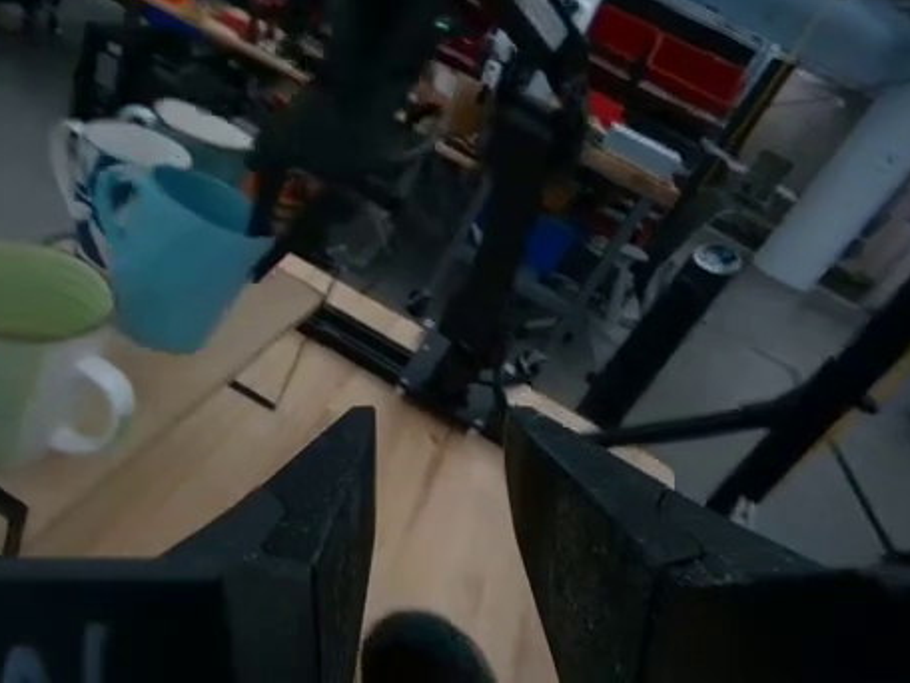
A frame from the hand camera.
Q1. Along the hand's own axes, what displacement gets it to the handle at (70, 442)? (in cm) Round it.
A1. left: 18cm, down: 12cm and forward: 20cm

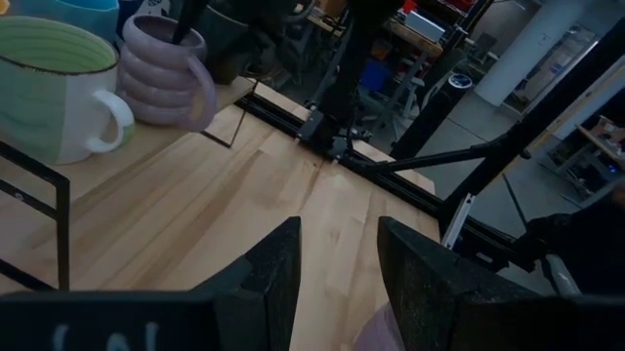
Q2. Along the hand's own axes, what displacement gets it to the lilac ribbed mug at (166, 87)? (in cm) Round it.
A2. left: 17cm, up: 3cm and forward: 26cm

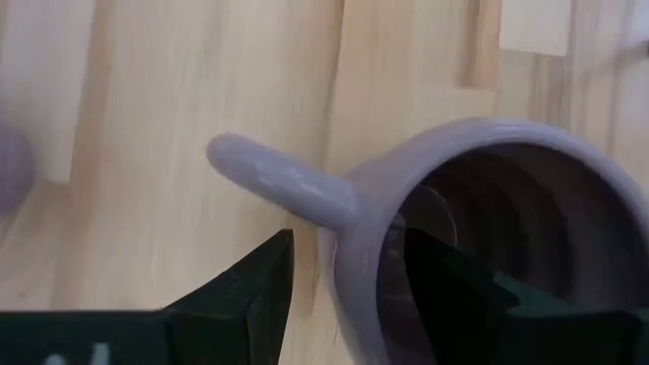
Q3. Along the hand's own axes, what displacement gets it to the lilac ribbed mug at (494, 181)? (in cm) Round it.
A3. right: 6cm, up: 1cm and forward: 2cm

